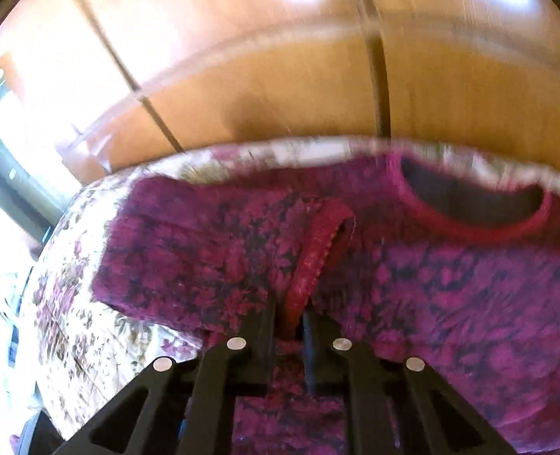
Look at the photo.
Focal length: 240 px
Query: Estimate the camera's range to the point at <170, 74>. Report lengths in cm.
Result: 28.1 centimeters
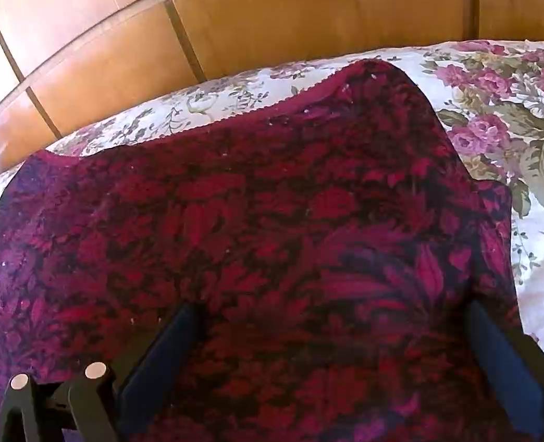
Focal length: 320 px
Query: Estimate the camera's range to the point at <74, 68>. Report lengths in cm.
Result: 44.7 centimeters
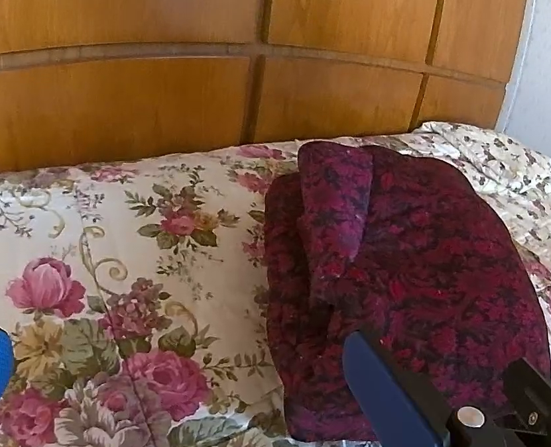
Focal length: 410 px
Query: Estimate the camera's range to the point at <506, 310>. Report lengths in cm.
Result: 22.3 centimeters
